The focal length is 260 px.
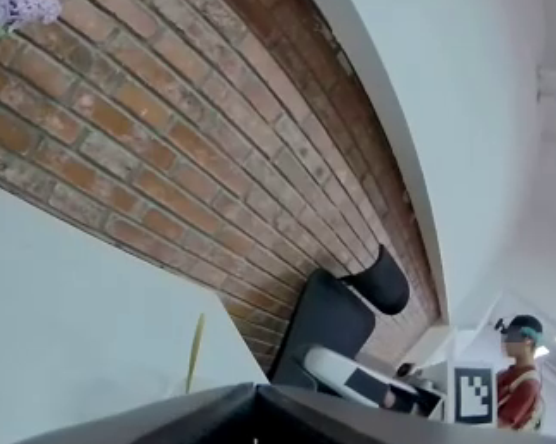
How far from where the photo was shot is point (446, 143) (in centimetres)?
81.4

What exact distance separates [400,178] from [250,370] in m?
0.873

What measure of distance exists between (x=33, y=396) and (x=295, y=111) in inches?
27.86

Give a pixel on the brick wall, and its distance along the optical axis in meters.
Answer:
[135,111], 0.443 meters

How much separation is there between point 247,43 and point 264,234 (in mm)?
475

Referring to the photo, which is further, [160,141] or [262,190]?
[262,190]

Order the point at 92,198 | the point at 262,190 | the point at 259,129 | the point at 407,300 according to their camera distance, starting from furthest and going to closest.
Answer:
the point at 407,300, the point at 262,190, the point at 259,129, the point at 92,198

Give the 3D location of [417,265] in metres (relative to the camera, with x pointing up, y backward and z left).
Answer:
(-0.245, -1.452, -0.834)

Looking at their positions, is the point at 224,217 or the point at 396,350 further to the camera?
the point at 396,350

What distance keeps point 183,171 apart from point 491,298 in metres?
3.135

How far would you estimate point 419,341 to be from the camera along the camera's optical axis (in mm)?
2440

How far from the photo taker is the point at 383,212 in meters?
1.015

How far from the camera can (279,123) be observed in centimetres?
62.1

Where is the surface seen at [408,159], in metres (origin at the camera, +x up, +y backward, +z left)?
(0.205, -0.792, -0.415)

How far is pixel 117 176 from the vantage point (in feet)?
1.534

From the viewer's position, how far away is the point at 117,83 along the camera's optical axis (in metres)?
0.407

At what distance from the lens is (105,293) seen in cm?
37.6

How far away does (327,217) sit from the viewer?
84.9cm
